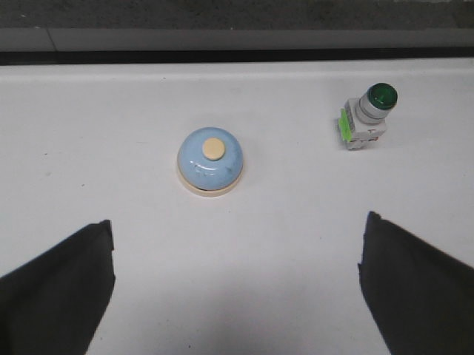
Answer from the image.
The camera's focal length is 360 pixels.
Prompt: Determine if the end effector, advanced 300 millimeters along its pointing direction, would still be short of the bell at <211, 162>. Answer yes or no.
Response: no

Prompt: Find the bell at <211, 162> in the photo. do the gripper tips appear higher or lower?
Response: lower

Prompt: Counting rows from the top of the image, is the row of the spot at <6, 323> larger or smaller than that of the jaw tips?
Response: larger

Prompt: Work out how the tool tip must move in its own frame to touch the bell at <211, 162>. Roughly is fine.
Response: 0.02 meters to the left, 0.03 meters down and 0.18 meters forward

